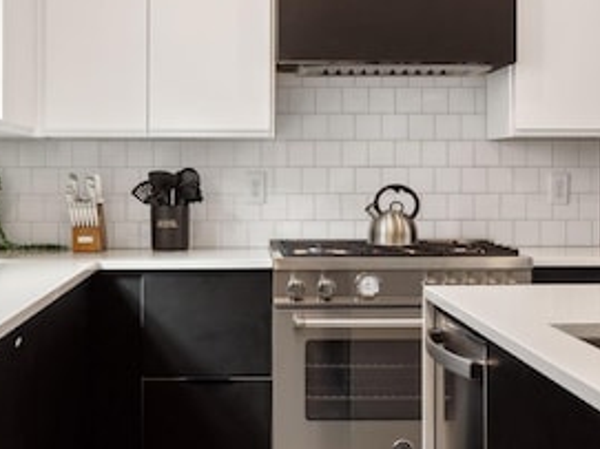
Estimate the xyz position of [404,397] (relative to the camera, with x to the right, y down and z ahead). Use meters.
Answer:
(0.35, 0.58, 3.41)

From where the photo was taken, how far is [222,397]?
341 centimetres

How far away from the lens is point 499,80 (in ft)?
12.6

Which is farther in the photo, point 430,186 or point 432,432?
point 430,186

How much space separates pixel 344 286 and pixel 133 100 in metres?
1.01

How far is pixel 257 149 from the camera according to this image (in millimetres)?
3943

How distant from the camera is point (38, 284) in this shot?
2.65 m

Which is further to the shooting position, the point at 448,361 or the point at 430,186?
the point at 430,186

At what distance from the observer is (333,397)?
11.2ft

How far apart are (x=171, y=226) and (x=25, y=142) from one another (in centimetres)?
68

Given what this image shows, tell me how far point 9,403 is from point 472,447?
0.93m

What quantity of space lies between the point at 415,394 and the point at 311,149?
1.08 m

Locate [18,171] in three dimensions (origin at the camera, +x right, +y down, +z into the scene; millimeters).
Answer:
(-1084, -205, 3867)

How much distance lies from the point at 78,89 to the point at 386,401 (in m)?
1.53

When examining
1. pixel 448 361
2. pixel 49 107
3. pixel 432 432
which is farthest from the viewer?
pixel 49 107

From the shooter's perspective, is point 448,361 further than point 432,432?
No

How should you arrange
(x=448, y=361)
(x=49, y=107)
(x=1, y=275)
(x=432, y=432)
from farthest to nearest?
1. (x=49, y=107)
2. (x=1, y=275)
3. (x=432, y=432)
4. (x=448, y=361)

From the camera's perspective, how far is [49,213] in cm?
389

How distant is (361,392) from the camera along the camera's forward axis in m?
3.41

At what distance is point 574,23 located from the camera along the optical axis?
144 inches

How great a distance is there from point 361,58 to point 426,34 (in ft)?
0.80

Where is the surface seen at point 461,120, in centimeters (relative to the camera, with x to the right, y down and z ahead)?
(64, -41, 400)

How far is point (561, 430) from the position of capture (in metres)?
1.44
